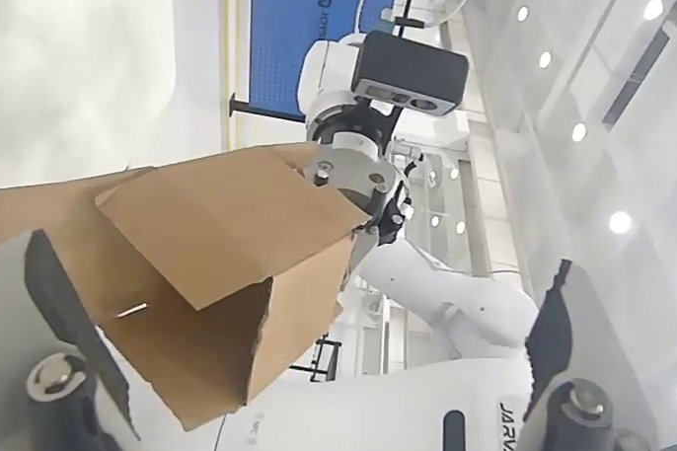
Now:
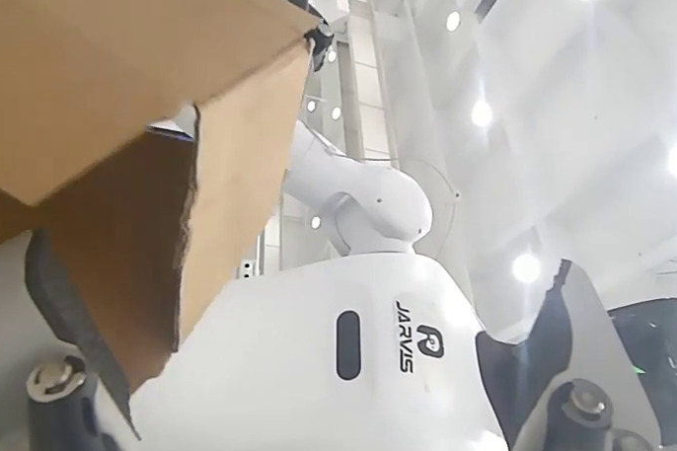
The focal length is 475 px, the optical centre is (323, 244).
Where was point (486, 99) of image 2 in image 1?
[623, 207]
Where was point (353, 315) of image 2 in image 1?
[459, 414]
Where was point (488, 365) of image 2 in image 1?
out of view
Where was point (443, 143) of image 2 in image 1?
[579, 253]
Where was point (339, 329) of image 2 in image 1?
[446, 427]
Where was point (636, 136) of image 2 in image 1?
out of view
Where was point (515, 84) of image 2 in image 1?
[656, 189]
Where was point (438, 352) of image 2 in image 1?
out of view
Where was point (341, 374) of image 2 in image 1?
out of view
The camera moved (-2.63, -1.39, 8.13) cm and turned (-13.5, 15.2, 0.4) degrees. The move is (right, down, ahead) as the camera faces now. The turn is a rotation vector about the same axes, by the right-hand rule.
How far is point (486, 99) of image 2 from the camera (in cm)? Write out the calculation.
In image 1: (623, 207)
Lens distortion: too large to triangulate
Estimated depth ≈ 535.8 cm
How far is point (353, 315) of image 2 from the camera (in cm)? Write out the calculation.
In image 1: (459, 414)
Lens distortion: small
Corrected for the turn = (459, 414) rotated by (13.5, -15.2, -0.4) degrees = (326, 291)
Shift in x = 326 - 353 = -27 px
Pixels from centre = 326 - 323 = 3 px
Depth = (focal length × move right - pixels from centre × move ahead) / shift = (475 × (-2.63) - 3 × 8.13) / (-27) = (-1249.25 - 24.39) / (-27) = -1273.64 / (-27) = 47.2 cm
